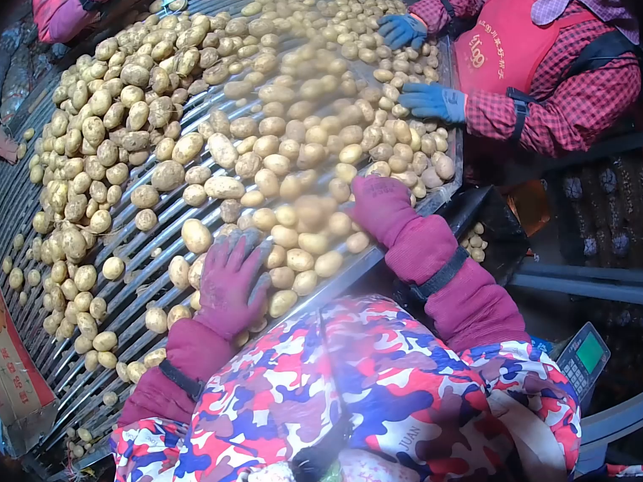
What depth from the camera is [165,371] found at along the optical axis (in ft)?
0.937

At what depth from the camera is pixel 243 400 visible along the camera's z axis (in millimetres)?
177

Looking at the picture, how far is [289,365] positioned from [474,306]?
247mm

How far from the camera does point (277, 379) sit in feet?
0.652

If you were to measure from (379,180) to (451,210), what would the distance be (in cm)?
30.7

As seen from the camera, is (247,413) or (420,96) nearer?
(247,413)

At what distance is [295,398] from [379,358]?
73mm

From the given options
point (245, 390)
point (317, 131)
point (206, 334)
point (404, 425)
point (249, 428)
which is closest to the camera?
point (404, 425)

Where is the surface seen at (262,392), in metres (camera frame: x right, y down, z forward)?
(-0.050, 0.124, 0.183)

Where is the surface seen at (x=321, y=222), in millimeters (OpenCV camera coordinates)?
(0, -31, 445)

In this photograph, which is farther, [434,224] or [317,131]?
[317,131]

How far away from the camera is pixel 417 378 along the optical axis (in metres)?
0.150

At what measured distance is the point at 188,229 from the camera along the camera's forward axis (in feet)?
1.266

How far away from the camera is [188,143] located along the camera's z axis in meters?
0.397

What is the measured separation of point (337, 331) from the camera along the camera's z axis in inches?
9.53

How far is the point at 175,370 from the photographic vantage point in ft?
0.953

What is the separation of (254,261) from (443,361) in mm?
285

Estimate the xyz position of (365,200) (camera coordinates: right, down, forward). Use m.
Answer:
(0.067, -0.063, 0.390)

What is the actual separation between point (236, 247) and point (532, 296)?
1.238 m

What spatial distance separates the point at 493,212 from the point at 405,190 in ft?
1.754

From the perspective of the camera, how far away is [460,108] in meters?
0.450

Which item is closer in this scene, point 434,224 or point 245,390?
point 245,390

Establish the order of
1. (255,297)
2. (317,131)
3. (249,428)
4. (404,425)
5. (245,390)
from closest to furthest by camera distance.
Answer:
(404,425) < (249,428) < (245,390) < (255,297) < (317,131)
